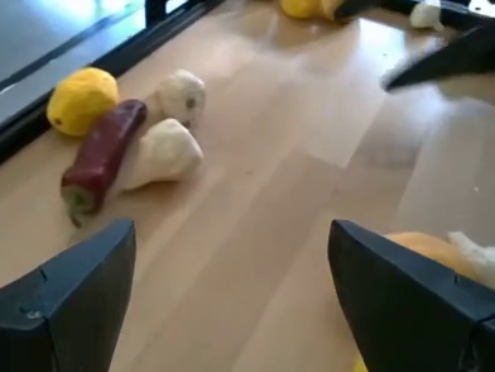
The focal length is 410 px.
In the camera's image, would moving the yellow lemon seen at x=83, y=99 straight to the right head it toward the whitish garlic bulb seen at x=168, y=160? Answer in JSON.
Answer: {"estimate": "yes"}
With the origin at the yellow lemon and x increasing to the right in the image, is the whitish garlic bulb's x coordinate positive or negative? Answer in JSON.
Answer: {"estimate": "positive"}
